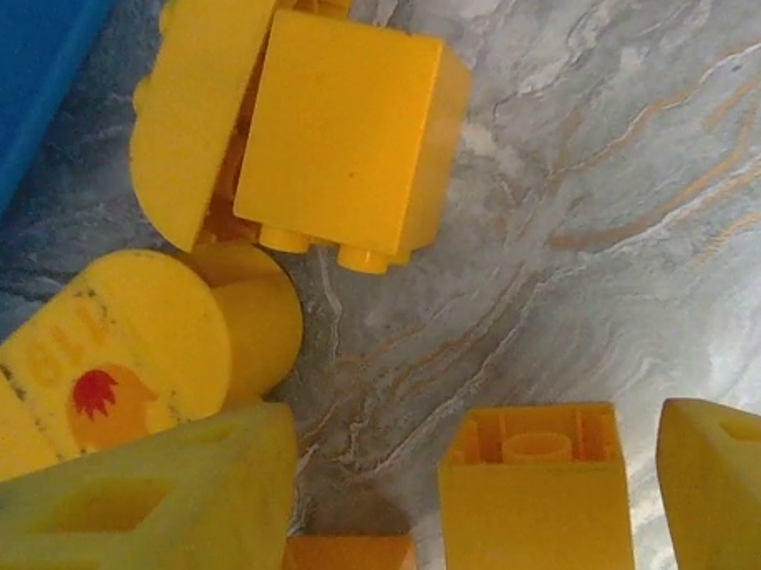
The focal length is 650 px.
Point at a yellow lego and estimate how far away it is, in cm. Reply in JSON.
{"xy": [534, 507], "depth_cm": 10.7}
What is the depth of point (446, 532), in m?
0.11
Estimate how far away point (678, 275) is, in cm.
13.4
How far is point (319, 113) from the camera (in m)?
0.11
